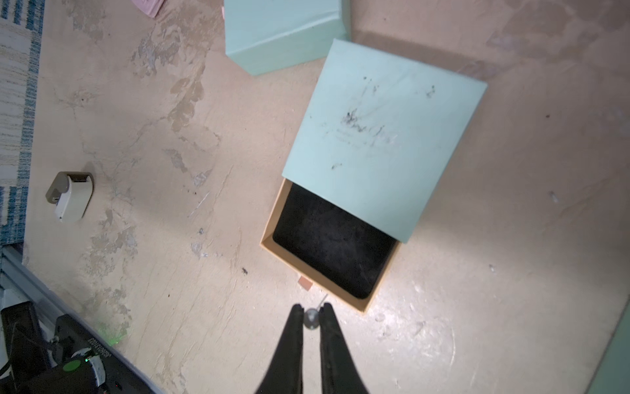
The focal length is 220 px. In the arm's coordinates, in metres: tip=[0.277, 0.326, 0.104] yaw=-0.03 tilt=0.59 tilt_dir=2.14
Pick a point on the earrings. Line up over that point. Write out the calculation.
Earrings: pixel (311, 319)
Going straight down, the gripper lands at: (346, 272)
Error right in the image ≈ 0.002 m
Error up in the image ≈ 0.004 m
Image right, in the arm's axes = (cos(yaw), sin(yaw)) = (cos(-0.03), sin(-0.03)) = (1.000, -0.030)
Image up, in the arm's axes = (-sin(yaw), cos(yaw)) = (0.030, 1.000)
Move = error right · image right + error up · image up = 0.002 · (1.000, -0.030) + 0.004 · (0.030, 1.000) = (0.002, 0.004) m
Target = tip + move = (0.277, 0.326) + (0.002, 0.004) = (0.279, 0.330) m
Distance to move = √(0.002² + 0.004²) = 0.004 m
Lined up before moving (within 0.02 m)? 0.004 < 0.02, so yes
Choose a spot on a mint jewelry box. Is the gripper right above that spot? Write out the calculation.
Mint jewelry box: pixel (381, 136)
Going straight down, the gripper lands at: (346, 272)
Error right in the image ≈ 0.025 m
Error up in the image ≈ 0.086 m
Image right, in the arm's axes = (cos(yaw), sin(yaw)) = (cos(-0.03), sin(-0.03)) = (1.000, -0.030)
Image up, in the arm's axes = (-sin(yaw), cos(yaw)) = (0.030, 1.000)
Move = error right · image right + error up · image up = 0.025 · (1.000, -0.030) + 0.086 · (0.030, 1.000) = (0.028, 0.085) m
Target = tip + move = (0.277, 0.326) + (0.028, 0.085) = (0.305, 0.411) m
Distance to move = √(0.028² + 0.085²) = 0.089 m
Lined up (within 0.02 m)? 0.089 ≥ 0.02, so no
